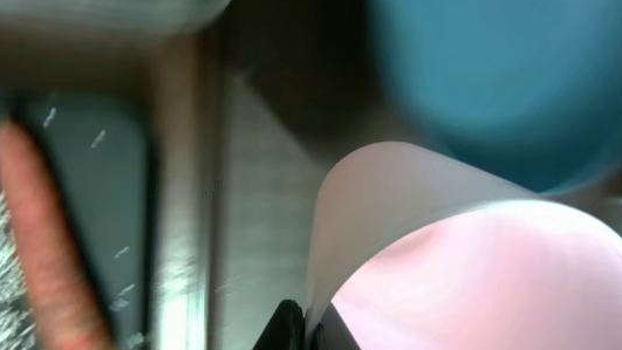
Input: What's the range from the camera to pixel 66,292?
[a] 16.4 cm
[b] 7.9 cm
Output: a
Input: From where this photo was taken, how far away is pixel 603,151?
[a] 14.0 cm
[b] 22.7 cm
Output: b
Input: Give me the range from the camera to pixel 292,234.
[a] 22.0 cm
[b] 12.6 cm
Output: a
